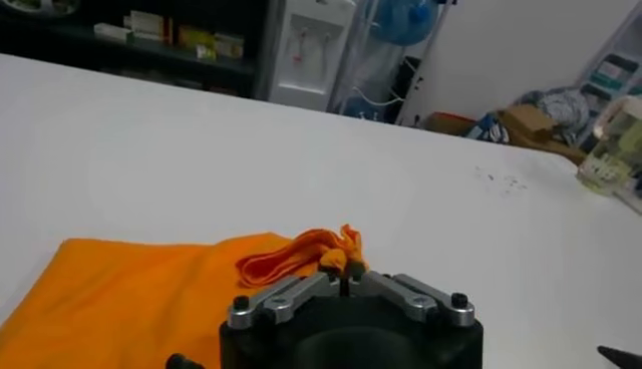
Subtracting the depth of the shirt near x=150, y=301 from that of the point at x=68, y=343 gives -0.04 m.
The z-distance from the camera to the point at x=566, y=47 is 2.04 m.
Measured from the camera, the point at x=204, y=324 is 0.26 m away.
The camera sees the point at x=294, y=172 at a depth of 0.47 m.
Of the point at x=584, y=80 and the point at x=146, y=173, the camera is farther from the point at x=584, y=80.
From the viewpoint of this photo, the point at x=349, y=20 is 1.42 m away.
